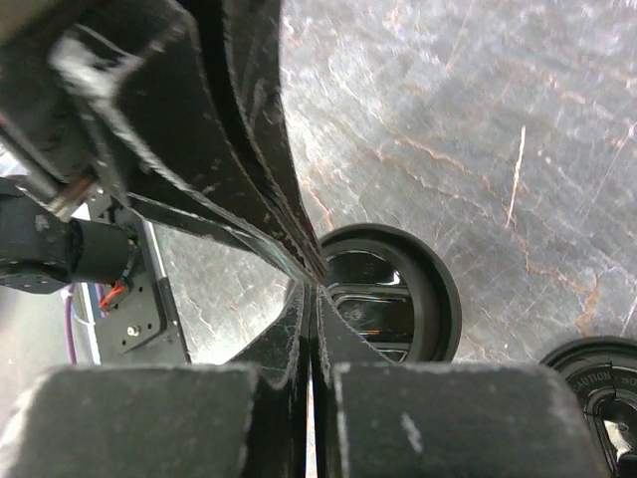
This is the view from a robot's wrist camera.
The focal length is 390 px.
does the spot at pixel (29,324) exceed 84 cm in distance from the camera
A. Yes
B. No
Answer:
B. No
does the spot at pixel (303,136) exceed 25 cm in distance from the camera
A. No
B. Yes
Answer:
B. Yes
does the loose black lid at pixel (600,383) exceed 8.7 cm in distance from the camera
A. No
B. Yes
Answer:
B. Yes
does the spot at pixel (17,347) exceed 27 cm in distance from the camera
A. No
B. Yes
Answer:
B. Yes
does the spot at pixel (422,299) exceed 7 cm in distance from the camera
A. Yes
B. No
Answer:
A. Yes
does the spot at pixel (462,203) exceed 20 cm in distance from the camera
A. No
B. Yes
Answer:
B. Yes
